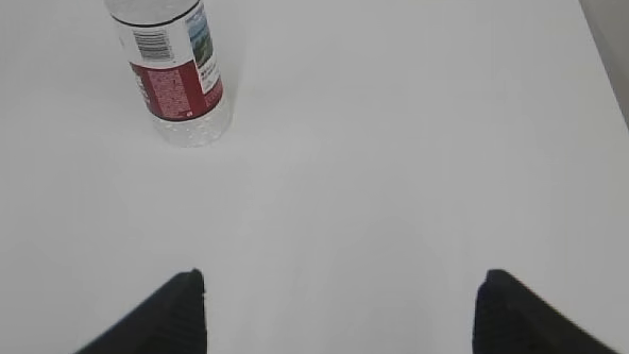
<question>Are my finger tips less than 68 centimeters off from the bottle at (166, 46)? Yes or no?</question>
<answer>yes</answer>
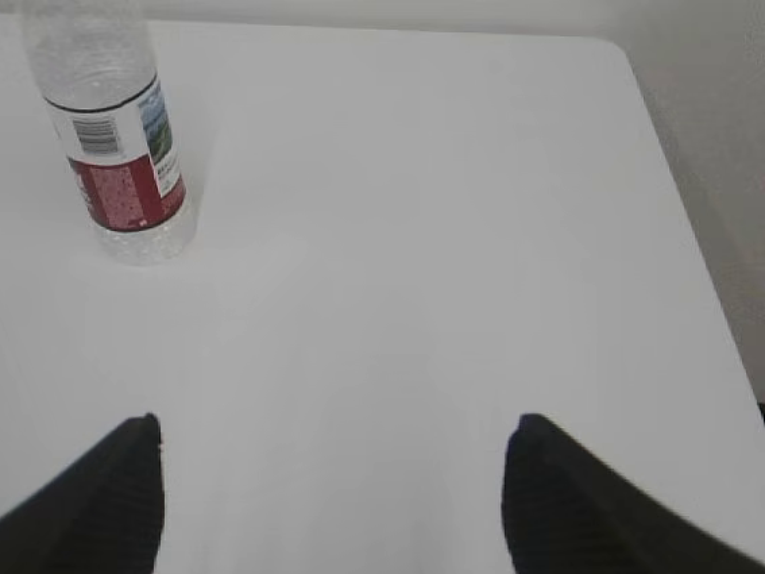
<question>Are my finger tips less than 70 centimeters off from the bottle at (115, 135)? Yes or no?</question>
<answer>yes</answer>
